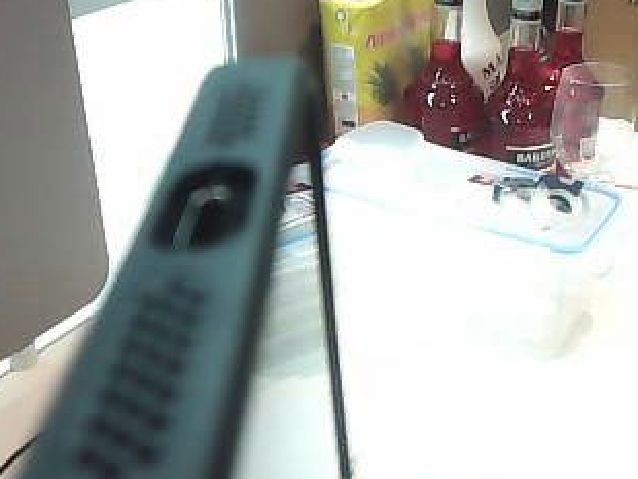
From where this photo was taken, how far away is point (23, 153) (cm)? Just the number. 74.6
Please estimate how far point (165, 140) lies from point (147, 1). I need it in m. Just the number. 0.700
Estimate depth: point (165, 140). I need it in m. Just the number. 1.235
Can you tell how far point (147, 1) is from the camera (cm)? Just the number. 183.6
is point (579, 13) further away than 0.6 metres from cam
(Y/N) Y
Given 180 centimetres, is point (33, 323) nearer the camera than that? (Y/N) Y
